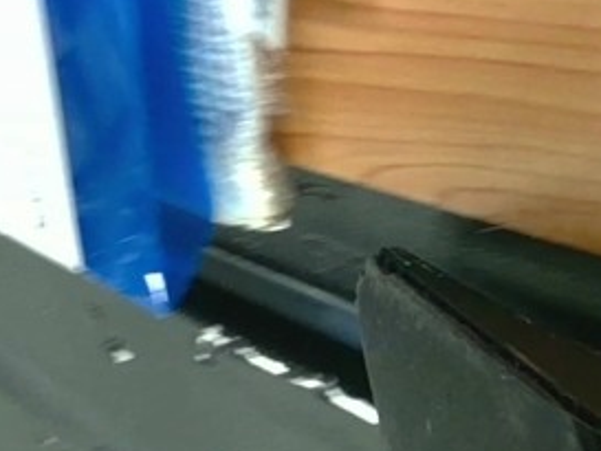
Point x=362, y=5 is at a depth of one hundred twenty-three millimetres.
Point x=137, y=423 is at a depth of two hundred sixteen millimetres.
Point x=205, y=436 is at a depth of one hundred ninety-eight millimetres.
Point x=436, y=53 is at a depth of one hundred nineteen millimetres.
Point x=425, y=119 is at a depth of one hundred twenty-five millimetres.
